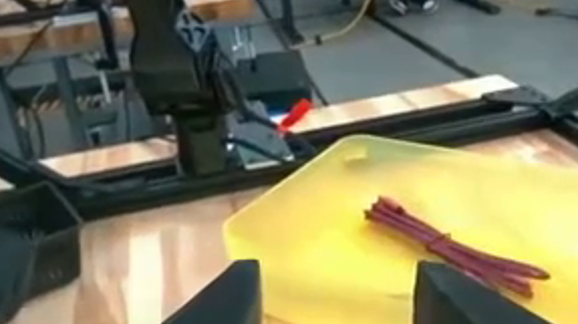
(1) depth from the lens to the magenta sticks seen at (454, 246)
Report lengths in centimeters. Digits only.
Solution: 49.5
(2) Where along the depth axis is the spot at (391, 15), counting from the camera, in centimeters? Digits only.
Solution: 439.0
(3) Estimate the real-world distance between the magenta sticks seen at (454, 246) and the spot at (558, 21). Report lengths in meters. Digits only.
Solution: 3.953
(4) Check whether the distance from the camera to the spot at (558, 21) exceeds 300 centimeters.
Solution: yep
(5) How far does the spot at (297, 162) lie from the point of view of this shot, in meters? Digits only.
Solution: 0.661
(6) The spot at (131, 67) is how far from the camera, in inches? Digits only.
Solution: 23.0
